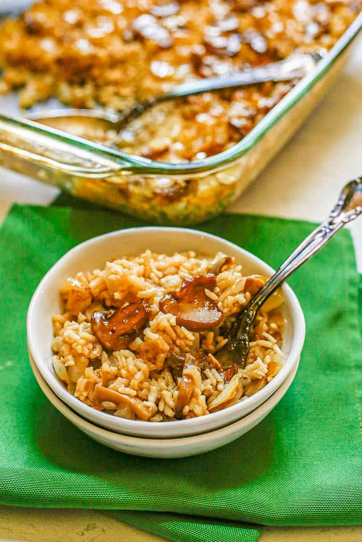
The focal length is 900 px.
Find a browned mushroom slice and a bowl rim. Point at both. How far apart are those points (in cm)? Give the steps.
Browned mushroom slice: at (193, 304), depth ≈ 41.8 cm
Bowl rim: at (181, 423), depth ≈ 38.3 cm
Gap in the image plane ≈ 5.0 cm
Depth gap = 41.8 - 38.3 = 3.5 cm
Distance = √(gap in the image plane² + depth gap²) = √(5.0² + 3.5²) = 6.1 cm
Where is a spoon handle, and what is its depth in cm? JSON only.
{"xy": [248, 76], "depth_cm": 57.1}
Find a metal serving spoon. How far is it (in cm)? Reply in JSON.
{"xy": [177, 91], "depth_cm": 57.1}
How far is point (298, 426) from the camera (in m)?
0.432
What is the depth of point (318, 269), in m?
0.500
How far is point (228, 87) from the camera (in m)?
0.565
